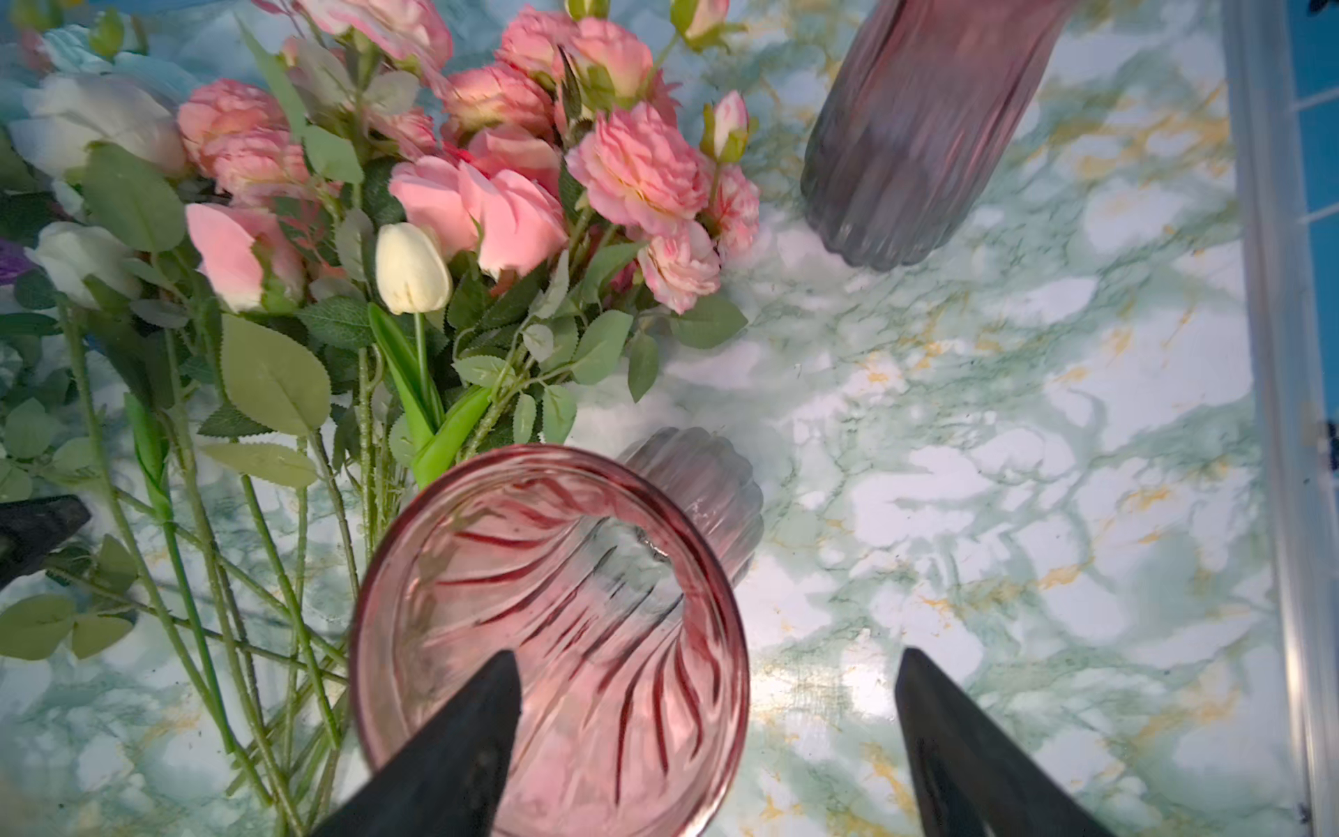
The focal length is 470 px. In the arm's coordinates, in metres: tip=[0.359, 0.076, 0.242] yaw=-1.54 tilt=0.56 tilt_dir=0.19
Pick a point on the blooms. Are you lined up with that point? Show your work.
Blooms: at (637, 166)
Going straight down, the gripper lands at: (730, 521)
Error right in the picture ~ -0.043 m
Error up in the picture ~ 0.171 m
Picture right, in the arm's axes = (cos(yaw), sin(yaw)) = (cos(-1.54), sin(-1.54)) = (0.031, -1.000)
Picture up, in the arm's axes = (-sin(yaw), cos(yaw)) = (1.000, 0.031)
Move = error right * picture right + error up * picture up = -0.043 * (0.031, -1.000) + 0.171 * (1.000, 0.031) = (0.170, 0.048) m
Goal = tip + move = (0.359, 0.076) + (0.170, 0.048) = (0.529, 0.124) m
Distance to move = sqrt(0.170**2 + 0.048**2) = 0.177 m
Lined up (within 0.02 m)? 0.177 >= 0.02, so no
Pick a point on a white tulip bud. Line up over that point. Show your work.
White tulip bud: at (411, 267)
Going straight down, the gripper lands at: (730, 521)
Error right in the picture ~ -0.163 m
Error up in the picture ~ 0.131 m
Picture right, in the arm's axes = (cos(yaw), sin(yaw)) = (cos(-1.54), sin(-1.54)) = (0.031, -1.000)
Picture up, in the arm's axes = (-sin(yaw), cos(yaw)) = (1.000, 0.031)
Move = error right * picture right + error up * picture up = -0.163 * (0.031, -1.000) + 0.131 * (1.000, 0.031) = (0.126, 0.167) m
Goal = tip + move = (0.359, 0.076) + (0.126, 0.167) = (0.485, 0.243) m
Distance to move = sqrt(0.126**2 + 0.167**2) = 0.209 m
Lined up before the move (within 0.02 m)? 0.209 >= 0.02, so no
